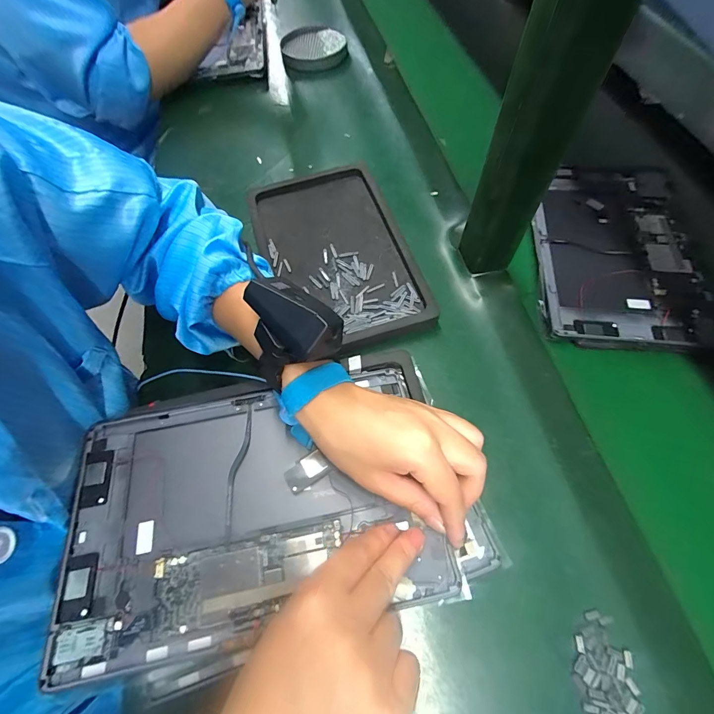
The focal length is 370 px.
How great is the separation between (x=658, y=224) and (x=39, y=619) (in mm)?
650

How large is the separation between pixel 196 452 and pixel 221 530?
0.065 meters

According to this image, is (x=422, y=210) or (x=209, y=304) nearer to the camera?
(x=209, y=304)

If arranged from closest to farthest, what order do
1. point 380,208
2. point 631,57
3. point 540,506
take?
1. point 540,506
2. point 380,208
3. point 631,57

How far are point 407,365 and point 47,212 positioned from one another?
0.267 meters

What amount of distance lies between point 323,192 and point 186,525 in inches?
15.12

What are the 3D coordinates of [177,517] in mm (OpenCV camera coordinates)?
(-129, 115, 264)

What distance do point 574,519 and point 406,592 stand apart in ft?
0.479

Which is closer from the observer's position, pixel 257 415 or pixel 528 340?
pixel 257 415

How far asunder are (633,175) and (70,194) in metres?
0.572

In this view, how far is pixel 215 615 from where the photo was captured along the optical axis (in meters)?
0.230

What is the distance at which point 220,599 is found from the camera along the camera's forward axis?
0.234m

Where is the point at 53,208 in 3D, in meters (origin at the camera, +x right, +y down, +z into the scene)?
(-0.186, -0.091, 0.225)

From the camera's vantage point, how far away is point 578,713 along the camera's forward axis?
23.5cm

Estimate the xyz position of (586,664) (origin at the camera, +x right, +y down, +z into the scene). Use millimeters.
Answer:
(153, 205, 245)

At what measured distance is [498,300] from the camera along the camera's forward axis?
1.228ft

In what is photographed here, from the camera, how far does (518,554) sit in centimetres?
28.2

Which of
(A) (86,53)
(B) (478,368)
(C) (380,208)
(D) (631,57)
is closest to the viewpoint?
(B) (478,368)

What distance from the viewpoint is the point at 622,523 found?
0.278 metres

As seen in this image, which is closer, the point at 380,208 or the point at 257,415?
the point at 257,415

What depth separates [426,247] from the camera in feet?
1.377

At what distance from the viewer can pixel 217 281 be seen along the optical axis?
28.1cm

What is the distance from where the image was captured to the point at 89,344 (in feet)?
0.898
